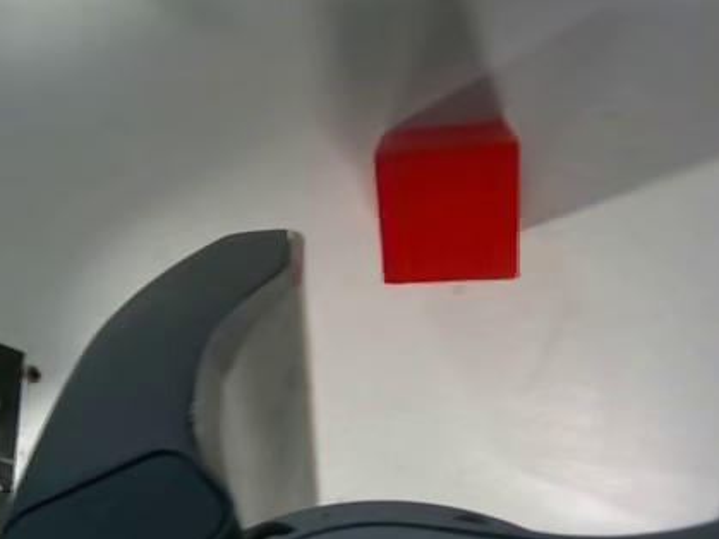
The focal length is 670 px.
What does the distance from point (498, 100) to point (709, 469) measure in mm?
162

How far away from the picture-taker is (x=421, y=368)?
10.25 inches

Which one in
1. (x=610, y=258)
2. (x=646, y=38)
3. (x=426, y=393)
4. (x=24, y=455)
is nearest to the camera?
(x=646, y=38)

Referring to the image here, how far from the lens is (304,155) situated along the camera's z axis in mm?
236

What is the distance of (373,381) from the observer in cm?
26.4

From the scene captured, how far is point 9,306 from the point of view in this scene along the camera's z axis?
0.27 m

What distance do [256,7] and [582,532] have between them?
0.785ft

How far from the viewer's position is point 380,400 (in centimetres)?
26.7

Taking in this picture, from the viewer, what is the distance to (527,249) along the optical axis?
0.24 metres

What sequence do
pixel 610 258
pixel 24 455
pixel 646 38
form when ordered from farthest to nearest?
1. pixel 24 455
2. pixel 610 258
3. pixel 646 38

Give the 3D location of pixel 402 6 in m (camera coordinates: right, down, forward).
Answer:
(0.013, -0.083, 0.217)

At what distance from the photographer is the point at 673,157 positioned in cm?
22.6

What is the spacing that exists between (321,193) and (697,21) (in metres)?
0.13

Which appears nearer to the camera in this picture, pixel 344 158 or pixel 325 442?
pixel 344 158

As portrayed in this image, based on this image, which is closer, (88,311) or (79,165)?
(79,165)

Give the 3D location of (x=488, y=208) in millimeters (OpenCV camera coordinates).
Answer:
(36, -17, 194)

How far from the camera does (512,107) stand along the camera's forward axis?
0.23 meters

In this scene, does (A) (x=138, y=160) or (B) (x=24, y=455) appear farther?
(B) (x=24, y=455)

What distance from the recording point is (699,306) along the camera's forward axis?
24.2cm

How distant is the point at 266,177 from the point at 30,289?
0.11m

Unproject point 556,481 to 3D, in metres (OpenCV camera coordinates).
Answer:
(0.078, 0.085, 0.272)

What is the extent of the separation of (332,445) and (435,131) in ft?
0.44

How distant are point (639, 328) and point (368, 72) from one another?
131mm
